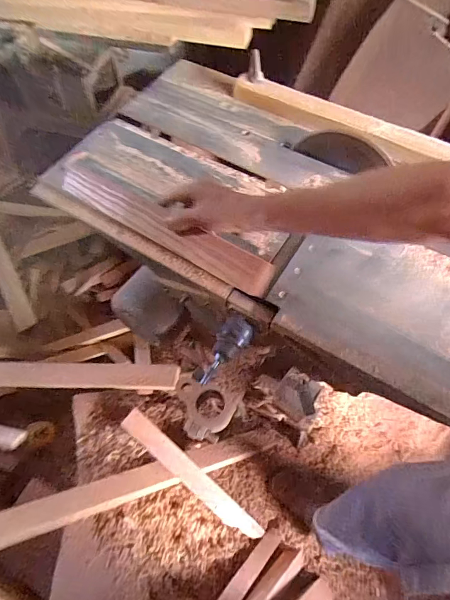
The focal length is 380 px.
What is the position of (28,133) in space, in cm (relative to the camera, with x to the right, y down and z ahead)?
(-79.5, -67.3, 153.6)

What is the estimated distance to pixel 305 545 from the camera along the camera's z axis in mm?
1011

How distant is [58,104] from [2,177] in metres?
0.626

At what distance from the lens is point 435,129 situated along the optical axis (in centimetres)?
99.6

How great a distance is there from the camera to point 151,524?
87.0 centimetres

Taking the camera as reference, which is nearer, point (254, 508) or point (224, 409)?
point (224, 409)

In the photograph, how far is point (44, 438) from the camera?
45.40 inches

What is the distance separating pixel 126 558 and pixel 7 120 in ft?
5.190

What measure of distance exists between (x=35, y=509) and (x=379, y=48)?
50.33 inches

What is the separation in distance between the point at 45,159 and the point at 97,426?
1212mm

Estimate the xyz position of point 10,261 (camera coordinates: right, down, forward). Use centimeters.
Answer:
(-85.9, -15.2, 151.9)

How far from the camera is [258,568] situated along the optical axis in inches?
36.14

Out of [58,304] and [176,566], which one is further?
[58,304]

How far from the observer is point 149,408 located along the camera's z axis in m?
1.053

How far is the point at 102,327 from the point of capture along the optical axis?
127.9 cm

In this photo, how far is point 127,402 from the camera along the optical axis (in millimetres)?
1073

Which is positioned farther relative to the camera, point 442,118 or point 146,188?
point 442,118

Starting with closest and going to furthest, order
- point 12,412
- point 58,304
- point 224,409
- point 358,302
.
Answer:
point 358,302, point 224,409, point 12,412, point 58,304

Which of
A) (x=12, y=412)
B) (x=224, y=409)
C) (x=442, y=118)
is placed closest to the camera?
(x=224, y=409)

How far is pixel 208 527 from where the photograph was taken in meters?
0.936

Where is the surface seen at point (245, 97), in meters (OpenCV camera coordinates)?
(0.044, -0.433, 0.813)

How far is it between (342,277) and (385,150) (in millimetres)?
267

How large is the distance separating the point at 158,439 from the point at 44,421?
47.6 centimetres
